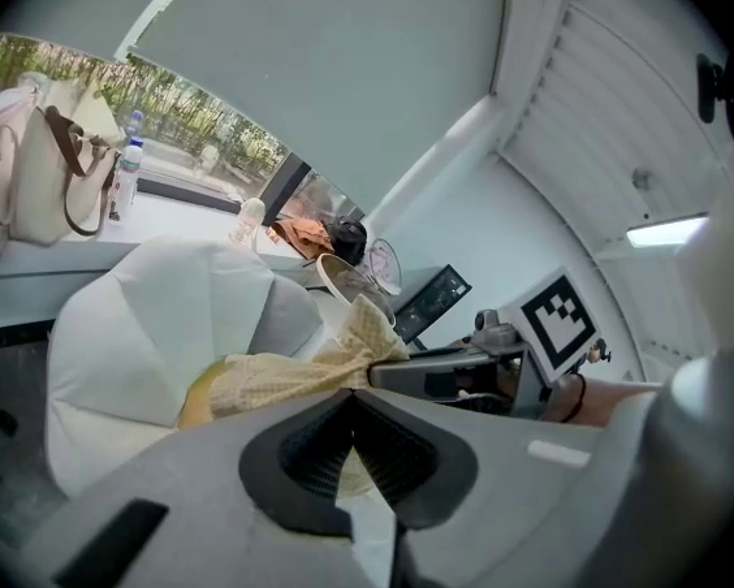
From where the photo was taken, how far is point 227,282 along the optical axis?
496mm

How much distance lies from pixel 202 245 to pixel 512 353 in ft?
2.17

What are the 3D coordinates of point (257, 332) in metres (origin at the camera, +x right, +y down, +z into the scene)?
(-0.381, 0.135, 0.618)

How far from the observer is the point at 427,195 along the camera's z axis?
175.9 centimetres

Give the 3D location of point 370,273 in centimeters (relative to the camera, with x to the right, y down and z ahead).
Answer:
(2.7, -16.3, 157.3)

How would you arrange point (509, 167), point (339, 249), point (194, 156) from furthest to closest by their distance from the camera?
point (509, 167)
point (339, 249)
point (194, 156)

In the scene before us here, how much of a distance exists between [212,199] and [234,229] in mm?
234

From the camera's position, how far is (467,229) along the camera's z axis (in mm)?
2425

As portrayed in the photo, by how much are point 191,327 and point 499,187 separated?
3284 mm

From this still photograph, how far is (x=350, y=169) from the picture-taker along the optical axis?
3.440 feet

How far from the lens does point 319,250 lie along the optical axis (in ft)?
3.86

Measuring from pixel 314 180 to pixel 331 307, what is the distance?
0.94 meters

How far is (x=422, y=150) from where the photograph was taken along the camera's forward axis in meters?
1.41

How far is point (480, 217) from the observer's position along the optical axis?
2358mm

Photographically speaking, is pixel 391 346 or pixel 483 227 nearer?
pixel 391 346

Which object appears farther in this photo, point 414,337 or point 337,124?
point 414,337

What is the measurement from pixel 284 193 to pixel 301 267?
1.399ft

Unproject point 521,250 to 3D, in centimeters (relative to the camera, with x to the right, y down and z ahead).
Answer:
(205.0, -57.0, 225.2)

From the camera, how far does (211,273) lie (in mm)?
457

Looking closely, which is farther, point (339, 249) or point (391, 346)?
point (339, 249)

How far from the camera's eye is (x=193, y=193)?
0.57 metres

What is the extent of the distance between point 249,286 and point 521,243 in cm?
301.9

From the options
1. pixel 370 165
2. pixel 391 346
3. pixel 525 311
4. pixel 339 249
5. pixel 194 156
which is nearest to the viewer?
pixel 525 311
